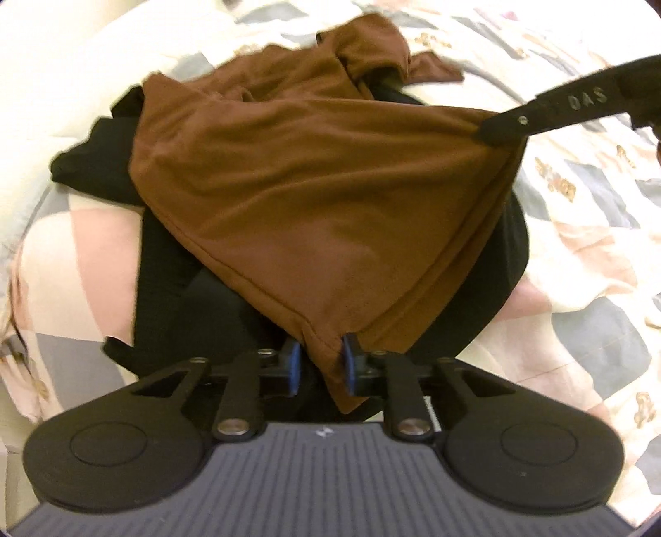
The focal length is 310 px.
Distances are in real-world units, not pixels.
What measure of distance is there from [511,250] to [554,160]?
23.5cm

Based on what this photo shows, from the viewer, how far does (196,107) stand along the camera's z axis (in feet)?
0.894

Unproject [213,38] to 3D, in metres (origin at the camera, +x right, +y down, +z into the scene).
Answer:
(-0.207, -0.421, 0.428)

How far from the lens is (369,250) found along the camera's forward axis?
191 mm

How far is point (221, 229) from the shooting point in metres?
0.212

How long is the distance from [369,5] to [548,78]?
1.502 feet

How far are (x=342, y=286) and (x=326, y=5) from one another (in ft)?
2.126

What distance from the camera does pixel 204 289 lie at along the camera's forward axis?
192 mm

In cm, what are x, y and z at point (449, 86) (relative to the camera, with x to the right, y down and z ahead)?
(15.7, -22.7, 32.1)

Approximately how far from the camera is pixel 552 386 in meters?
0.221

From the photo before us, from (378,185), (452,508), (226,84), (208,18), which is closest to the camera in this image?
(452,508)

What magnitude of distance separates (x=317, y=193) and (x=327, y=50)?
22.7cm

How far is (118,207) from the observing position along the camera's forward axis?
23.6 cm

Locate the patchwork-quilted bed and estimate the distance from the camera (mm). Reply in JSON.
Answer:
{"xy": [587, 231], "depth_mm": 299}

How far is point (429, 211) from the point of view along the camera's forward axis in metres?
0.190

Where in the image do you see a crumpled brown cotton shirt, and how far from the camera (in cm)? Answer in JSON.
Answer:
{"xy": [314, 182], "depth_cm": 20.2}

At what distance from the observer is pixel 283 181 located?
0.702 ft

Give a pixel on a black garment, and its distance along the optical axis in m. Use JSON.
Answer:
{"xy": [198, 310], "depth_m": 0.186}

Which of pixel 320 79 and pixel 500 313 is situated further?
pixel 320 79

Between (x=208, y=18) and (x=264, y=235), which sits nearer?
(x=264, y=235)
